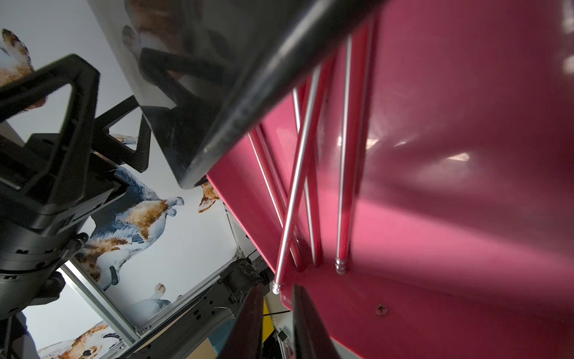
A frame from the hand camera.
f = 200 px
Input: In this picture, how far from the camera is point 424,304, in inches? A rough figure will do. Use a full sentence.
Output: The depth of point 424,304 is 4 inches.
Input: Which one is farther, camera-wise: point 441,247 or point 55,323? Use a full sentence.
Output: When point 441,247 and point 55,323 are compared by camera distance, the farther is point 55,323.
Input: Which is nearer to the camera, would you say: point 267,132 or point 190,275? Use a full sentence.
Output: Looking at point 267,132 and point 190,275, what sits nearer the lens is point 267,132.
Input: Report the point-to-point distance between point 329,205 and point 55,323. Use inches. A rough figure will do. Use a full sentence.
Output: A string stretched from point 329,205 to point 55,323 would measure 30 inches.
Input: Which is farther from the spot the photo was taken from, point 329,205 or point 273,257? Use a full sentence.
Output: Of point 329,205 and point 273,257, the one farther from the camera is point 273,257.
